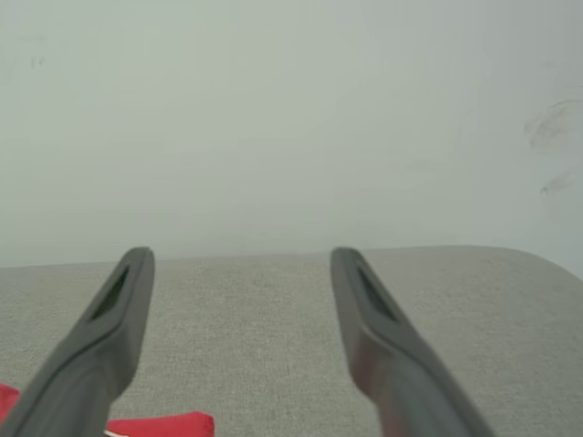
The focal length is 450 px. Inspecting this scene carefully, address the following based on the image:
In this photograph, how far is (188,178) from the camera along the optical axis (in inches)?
26.93

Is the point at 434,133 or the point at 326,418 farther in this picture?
the point at 434,133

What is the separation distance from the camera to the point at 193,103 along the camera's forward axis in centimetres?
65.2

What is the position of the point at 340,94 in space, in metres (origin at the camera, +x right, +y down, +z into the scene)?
(0.068, -0.178, 0.666)

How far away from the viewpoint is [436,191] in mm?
724

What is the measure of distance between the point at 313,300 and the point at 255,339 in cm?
8.3

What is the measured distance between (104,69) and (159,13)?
0.367 feet

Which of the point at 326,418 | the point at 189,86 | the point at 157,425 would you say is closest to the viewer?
the point at 157,425

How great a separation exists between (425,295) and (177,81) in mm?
445

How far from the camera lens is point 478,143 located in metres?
0.705

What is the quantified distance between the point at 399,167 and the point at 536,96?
0.698 ft

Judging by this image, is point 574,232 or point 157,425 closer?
point 157,425

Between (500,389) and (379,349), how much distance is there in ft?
0.961

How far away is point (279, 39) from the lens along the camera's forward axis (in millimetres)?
636

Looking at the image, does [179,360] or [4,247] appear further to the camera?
[4,247]

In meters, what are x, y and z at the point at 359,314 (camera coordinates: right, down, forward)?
(0.013, 0.019, 0.088)

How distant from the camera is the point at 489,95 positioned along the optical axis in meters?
0.684

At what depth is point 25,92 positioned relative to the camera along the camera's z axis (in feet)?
2.068

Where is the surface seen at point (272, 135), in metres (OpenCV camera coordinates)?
(-0.030, -0.124, 0.674)

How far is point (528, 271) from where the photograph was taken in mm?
527

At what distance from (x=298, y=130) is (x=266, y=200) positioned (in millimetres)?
116

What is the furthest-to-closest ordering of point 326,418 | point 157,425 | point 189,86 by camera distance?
1. point 189,86
2. point 326,418
3. point 157,425

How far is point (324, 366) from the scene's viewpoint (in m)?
0.339
